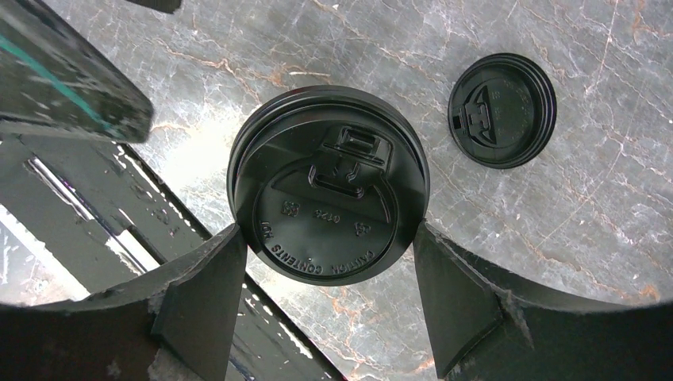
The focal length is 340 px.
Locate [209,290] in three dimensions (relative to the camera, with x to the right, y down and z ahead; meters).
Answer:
(-0.037, 0.029, 0.101)

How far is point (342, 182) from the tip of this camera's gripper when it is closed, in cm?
2.7

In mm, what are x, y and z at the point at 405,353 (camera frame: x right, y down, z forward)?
(67, 152, 321)

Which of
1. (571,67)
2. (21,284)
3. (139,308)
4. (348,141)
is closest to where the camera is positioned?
(139,308)

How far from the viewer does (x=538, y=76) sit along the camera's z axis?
0.28m

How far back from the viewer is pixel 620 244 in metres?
0.31

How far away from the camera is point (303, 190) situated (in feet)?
0.44

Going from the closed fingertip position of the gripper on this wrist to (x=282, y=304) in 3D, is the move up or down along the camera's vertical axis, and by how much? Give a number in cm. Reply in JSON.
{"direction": "down", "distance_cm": 8.7}

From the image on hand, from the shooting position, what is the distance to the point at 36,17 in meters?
0.07

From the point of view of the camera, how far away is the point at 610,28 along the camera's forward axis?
0.29m

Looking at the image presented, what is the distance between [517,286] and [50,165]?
37.0cm

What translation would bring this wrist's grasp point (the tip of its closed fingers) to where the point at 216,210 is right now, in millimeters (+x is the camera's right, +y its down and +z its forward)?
(-104, 0, 157)

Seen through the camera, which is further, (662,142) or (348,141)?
(662,142)

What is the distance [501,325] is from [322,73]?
0.850ft

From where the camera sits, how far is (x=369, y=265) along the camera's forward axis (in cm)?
14.8

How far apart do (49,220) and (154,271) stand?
0.970 ft

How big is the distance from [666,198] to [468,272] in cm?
33.3

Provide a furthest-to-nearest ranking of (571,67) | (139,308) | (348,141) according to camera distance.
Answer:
1. (571,67)
2. (348,141)
3. (139,308)

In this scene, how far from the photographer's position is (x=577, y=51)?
28.8 centimetres

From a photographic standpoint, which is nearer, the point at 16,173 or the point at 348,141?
the point at 348,141

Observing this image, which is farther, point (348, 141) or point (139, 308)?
point (348, 141)

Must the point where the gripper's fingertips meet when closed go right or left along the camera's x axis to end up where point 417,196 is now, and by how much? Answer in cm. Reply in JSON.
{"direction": "right", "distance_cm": 3.4}

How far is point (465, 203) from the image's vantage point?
0.996ft

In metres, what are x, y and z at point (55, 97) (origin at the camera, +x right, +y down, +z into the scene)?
(-0.064, -0.022, 0.078)

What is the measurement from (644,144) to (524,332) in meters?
0.34

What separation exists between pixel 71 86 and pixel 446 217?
28.2 cm

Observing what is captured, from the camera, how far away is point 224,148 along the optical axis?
0.30 meters
